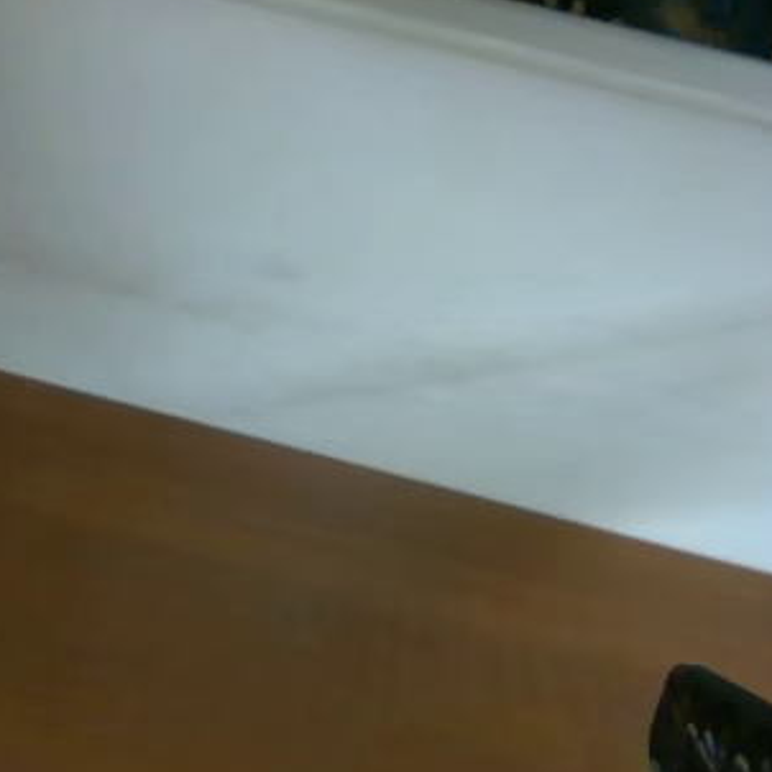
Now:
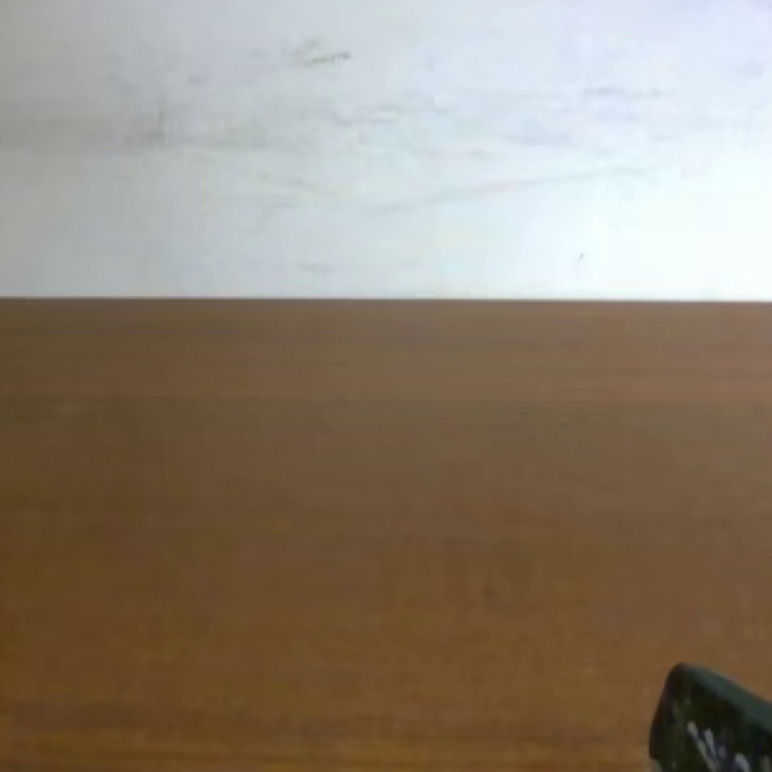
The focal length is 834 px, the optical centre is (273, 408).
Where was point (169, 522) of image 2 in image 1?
[72, 670]
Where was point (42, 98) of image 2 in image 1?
[46, 237]
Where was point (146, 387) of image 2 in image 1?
[81, 515]
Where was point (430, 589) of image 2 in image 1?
out of view
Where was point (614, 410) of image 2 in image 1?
[424, 626]
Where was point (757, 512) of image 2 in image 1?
[481, 754]
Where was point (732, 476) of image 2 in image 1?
[479, 715]
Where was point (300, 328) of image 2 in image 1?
[217, 472]
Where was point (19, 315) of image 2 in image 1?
out of view
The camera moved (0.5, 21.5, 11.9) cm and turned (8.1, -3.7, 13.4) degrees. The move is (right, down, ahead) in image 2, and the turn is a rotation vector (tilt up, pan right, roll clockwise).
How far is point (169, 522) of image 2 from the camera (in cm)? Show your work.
Match in image 1: (72, 670)
Lens distortion: small
With the camera's turn undone = (72, 670) rotated by (-8.1, 3.7, -13.4) degrees = (201, 838)
Disparity in y = 838 - 522 = 316 px
Pixels from centre = 838 - 408 = 430 px
Depth = (focal length * move down - pixels from centre * move ahead) / disparity = (834 * 21.5 - 430 * 11.9) / 316 = (17931 - 5117) / 316 = 12814 / 316 = 40.6 cm
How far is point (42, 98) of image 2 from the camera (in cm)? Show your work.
Match in image 1: (46, 237)
Lens distortion: small
With the camera's turn undone = (46, 237) rotated by (-8.1, 3.7, -13.4) degrees = (87, 407)
Disparity in y = 407 - 98 = 309 px
Pixels from centre = 407 - 408 = -1 px
Depth = (focal length * move down - pixels from centre * move ahead) / disparity = (834 * 21.5 - (-1) * 11.9) / 309 = (17931 - (-11.9)) / 309 = 17942.9 / 309 = 58.1 cm
